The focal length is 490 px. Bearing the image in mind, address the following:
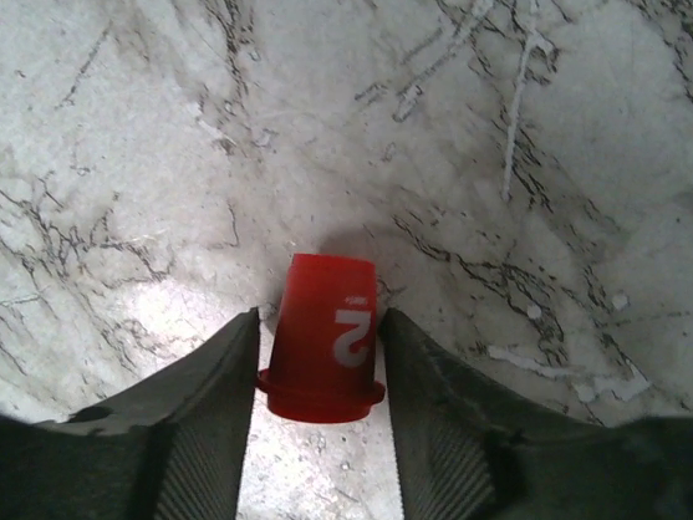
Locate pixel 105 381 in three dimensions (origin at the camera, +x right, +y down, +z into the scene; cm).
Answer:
(-8.6, 4.3, 16.9)

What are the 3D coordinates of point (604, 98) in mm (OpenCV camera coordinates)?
(72, -45, 138)

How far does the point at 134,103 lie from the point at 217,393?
0.356 feet

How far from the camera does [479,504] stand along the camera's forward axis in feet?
0.208

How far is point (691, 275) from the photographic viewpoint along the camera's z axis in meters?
0.141

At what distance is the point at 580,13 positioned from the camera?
13.7 cm

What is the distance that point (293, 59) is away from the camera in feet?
0.484

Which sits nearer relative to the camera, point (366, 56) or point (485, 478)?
point (485, 478)

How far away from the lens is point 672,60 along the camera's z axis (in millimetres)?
135

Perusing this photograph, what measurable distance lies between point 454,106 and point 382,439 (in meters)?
0.106

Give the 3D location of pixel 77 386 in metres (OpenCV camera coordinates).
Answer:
(-0.097, 0.046, 0.171)

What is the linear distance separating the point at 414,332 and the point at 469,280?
0.112ft

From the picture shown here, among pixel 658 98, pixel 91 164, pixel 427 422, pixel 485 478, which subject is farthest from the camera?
pixel 91 164

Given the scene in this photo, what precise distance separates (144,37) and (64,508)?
14.8 centimetres

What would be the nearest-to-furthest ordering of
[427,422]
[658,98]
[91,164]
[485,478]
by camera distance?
1. [485,478]
2. [427,422]
3. [658,98]
4. [91,164]

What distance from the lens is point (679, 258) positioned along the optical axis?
5.55 inches

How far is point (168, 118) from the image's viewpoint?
15.5 centimetres

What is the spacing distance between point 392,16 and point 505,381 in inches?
4.49

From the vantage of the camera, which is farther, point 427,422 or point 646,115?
point 646,115

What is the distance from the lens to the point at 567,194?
0.468 feet

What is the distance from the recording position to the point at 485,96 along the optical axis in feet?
0.467

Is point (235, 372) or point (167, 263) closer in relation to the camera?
point (235, 372)

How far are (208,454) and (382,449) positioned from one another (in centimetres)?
8.7
